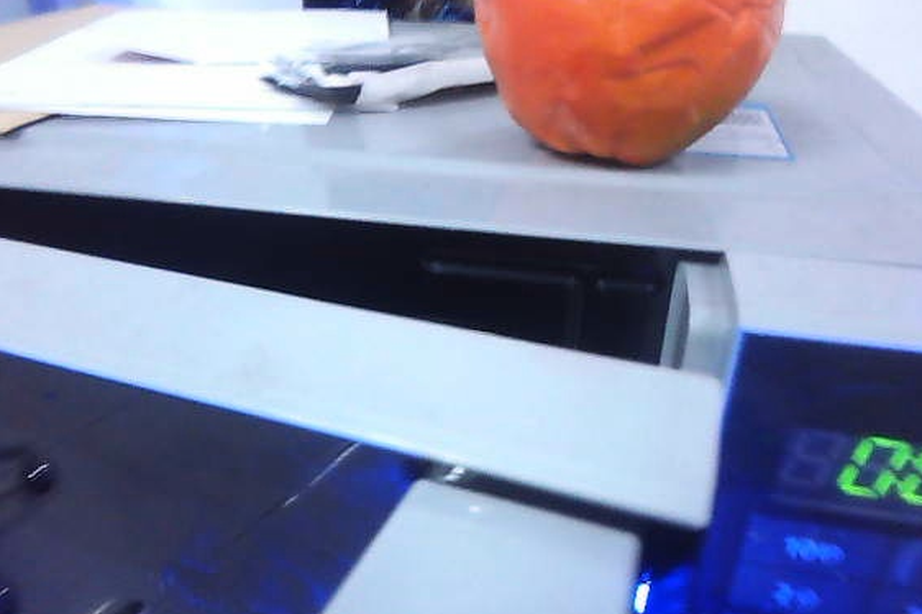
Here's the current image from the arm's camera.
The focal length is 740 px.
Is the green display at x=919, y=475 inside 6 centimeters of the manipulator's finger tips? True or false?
False.
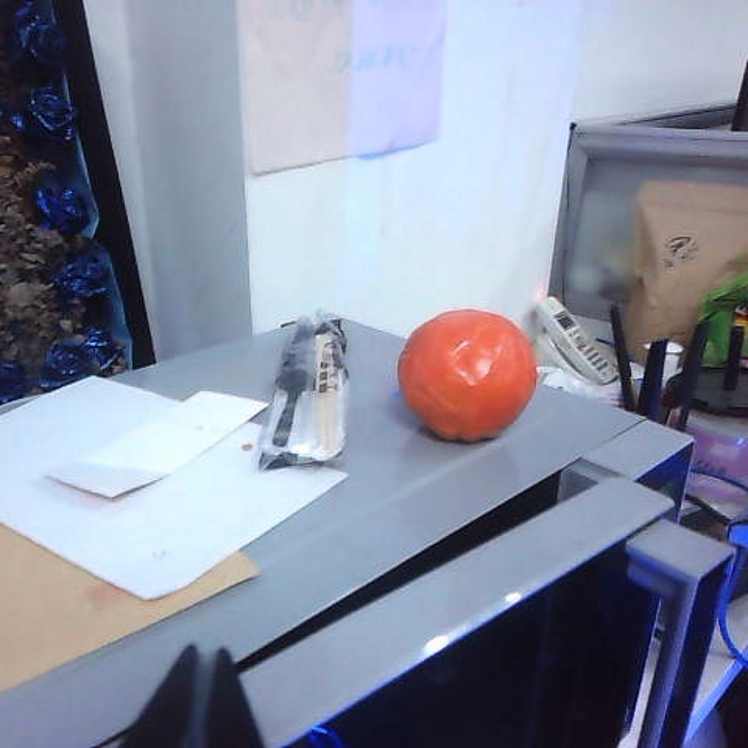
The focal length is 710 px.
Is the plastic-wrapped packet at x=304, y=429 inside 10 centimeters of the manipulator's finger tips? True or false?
False.
